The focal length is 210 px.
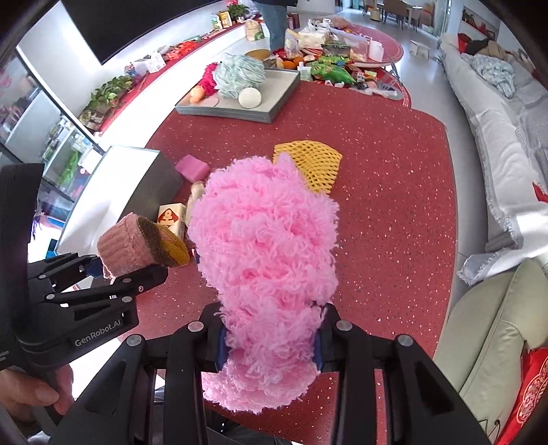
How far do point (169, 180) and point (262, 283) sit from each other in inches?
13.61

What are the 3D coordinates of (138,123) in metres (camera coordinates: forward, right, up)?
(1.337, -1.089, 0.926)

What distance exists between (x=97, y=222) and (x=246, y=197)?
0.50 m

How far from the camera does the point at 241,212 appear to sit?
9.7cm

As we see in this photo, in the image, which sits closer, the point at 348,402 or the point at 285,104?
the point at 348,402

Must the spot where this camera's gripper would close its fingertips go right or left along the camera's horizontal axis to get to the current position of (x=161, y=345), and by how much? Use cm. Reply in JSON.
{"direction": "left", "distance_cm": 4.5}

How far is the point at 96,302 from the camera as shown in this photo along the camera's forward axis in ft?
0.29

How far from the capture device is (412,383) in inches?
1.72

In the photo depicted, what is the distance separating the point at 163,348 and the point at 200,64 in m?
2.37

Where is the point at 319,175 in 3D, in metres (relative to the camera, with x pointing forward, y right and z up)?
(0.313, 0.078, 0.091)

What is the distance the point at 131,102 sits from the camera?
1.14 metres

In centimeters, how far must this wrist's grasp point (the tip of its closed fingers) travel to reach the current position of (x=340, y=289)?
19.3

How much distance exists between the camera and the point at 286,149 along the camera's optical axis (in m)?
0.34

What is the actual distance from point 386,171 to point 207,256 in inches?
14.62

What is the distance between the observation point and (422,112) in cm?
38.3

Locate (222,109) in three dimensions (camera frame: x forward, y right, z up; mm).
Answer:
(420, -109, 288)

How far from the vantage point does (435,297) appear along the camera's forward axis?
25.2 cm

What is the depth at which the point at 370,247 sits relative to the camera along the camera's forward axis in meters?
0.30

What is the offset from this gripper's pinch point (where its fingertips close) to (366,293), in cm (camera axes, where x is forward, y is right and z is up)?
(14.9, 14.3, -5.2)

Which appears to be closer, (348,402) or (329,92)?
(348,402)

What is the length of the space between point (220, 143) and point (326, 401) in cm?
51.6

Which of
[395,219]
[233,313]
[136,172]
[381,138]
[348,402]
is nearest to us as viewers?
[348,402]

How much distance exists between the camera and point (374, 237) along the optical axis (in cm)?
30.4

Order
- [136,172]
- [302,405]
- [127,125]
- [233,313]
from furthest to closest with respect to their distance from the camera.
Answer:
[127,125] > [136,172] > [302,405] > [233,313]

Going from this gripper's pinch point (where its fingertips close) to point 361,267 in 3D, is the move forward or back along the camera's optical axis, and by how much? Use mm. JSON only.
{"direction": "forward", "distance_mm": 163}

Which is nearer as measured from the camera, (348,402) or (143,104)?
(348,402)

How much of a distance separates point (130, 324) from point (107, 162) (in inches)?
17.86
